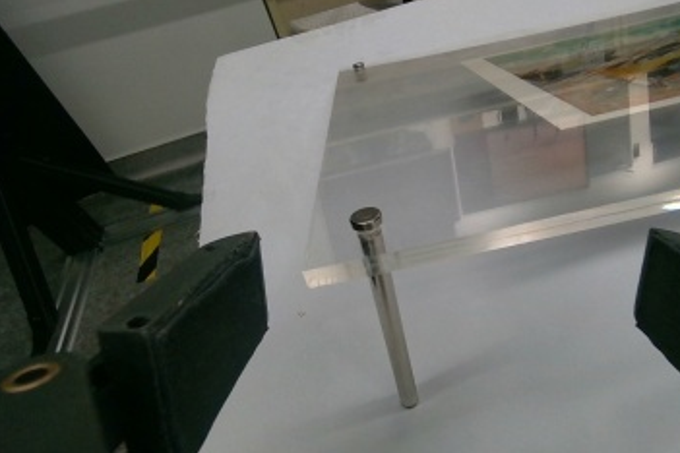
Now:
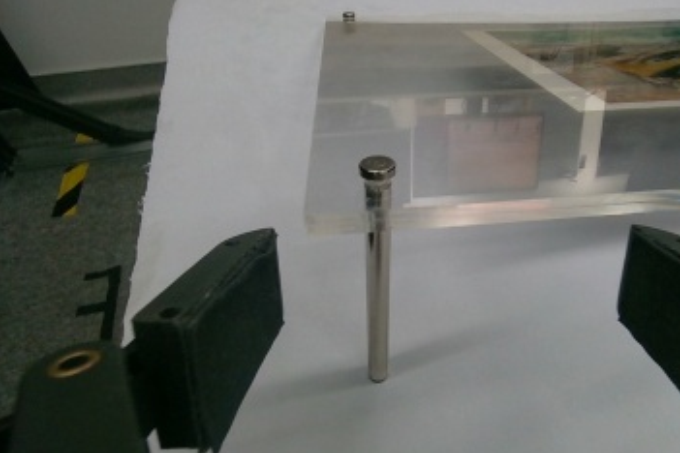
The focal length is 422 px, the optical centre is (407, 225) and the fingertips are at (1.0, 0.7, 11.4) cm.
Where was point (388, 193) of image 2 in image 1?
[379, 239]
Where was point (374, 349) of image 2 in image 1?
[400, 378]
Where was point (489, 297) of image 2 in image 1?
[514, 314]
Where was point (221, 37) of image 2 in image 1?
[251, 107]
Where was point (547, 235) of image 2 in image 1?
[586, 240]
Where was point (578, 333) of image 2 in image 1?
[608, 342]
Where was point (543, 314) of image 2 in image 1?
[571, 325]
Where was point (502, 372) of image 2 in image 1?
[531, 387]
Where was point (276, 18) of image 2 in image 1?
[296, 80]
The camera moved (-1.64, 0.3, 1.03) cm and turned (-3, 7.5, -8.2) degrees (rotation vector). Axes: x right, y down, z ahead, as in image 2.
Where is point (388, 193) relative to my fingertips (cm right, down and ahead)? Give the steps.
Match in image 1: (379, 239)
Lens distortion: small
Without the rotation = (379, 239) rotated by (3, -7.5, 8.2) degrees = (323, 209)
Shift in x = 323 - 388 = -65 px
Pixels from centre = 323 - 407 = -84 px
Depth = (focal length × move right - pixels from centre × move ahead) / shift = (422 × (-1.64) - (-84) × 1.03) / (-65) = (-692.08 - (-86.52)) / (-65) = -605.56 / (-65) = 9.3 cm
Right of the camera = (x - centre x) × depth / focal length = (388 - 407) × 9.3 / 422 = -0.4 cm
Down from the camera = (y - centre y) × depth / focal length = (193 - 225) × 9.3 / 422 = -0.7 cm
Offset = (right, down, depth) - fingertips = (-0.4, -0.7, 9.3) - (1.0, 0.7, 11.4) = (-1.4, -1.4, -2.1) cm
If I closed now, would that point be between the fingertips? no
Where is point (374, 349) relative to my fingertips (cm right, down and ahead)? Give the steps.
Match in image 1: (400, 378)
Lens distortion: small
Without the rotation = (400, 378) rotated by (3, -7.5, 8.2) degrees = (325, 349)
Shift in x = 325 - 374 = -49 px
Pixels from centre = 325 - 407 = -82 px
Depth = (focal length × move right - pixels from centre × move ahead) / shift = (422 × (-1.64) - (-82) × 1.03) / (-49) = (-692.08 - (-84.46)) / (-49) = -607.62 / (-49) = 12.4 cm
Right of the camera = (x - centre x) × depth / focal length = (374 - 407) × 12.4 / 422 = -1.0 cm
Down from the camera = (y - centre y) × depth / focal length = (349 - 225) × 12.4 / 422 = 3.6 cm
Offset = (right, down, depth) - fingertips = (-1.0, 3.6, 12.4) - (1.0, 0.7, 11.4) = (-2.0, 2.9, 1.0) cm
If I closed now, would that point be between the fingertips? no
